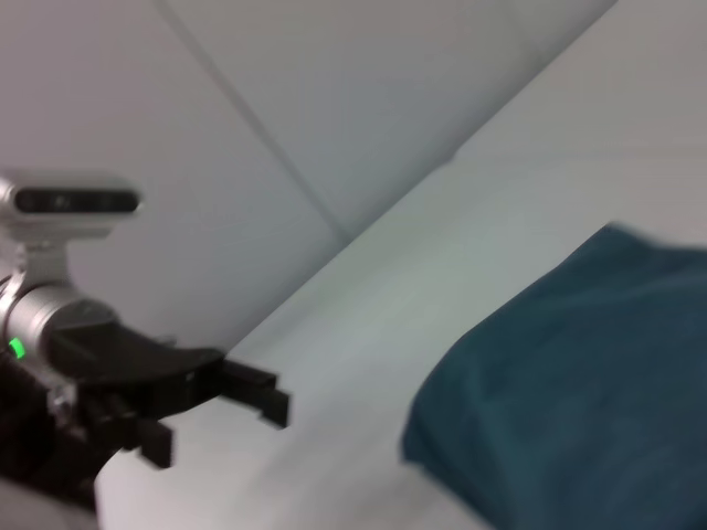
<question>I'm trying to tell which is farther from the camera, the spot at (65, 99) or the shirt at (586, 387).</question>
<answer>the spot at (65, 99)</answer>
<question>Out of the spot at (476, 284) and the spot at (498, 104), which one is the farther away?</question>
<answer>the spot at (498, 104)</answer>
<question>Could you estimate how far the spot at (173, 179) is from the camera? I need it in centimeters.</question>
<answer>78.6 cm</answer>
<question>How much further away from here is the spot at (105, 162) than the spot at (243, 493)? I need it in centimeters.</question>
<answer>20.7 cm</answer>
<question>How far away does the spot at (254, 495) sit from the point where this was shot? I need it in centimeters.</question>
<answer>52.9 cm</answer>
<question>How much distance lies between the spot at (173, 179) and the shirt at (586, 387), point to point? I need it in centimeters.</question>
<answer>55.6 cm</answer>
